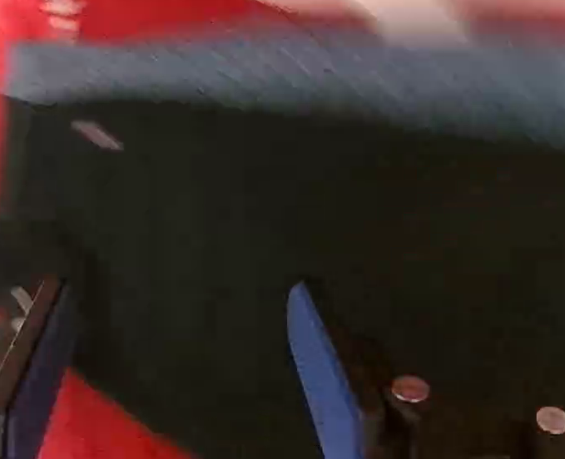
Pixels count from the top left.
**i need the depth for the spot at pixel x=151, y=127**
233mm

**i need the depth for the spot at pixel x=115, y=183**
248mm

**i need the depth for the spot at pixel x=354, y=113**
186mm

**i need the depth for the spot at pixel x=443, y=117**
171mm

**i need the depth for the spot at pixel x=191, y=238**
227mm

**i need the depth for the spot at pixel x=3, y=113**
306mm

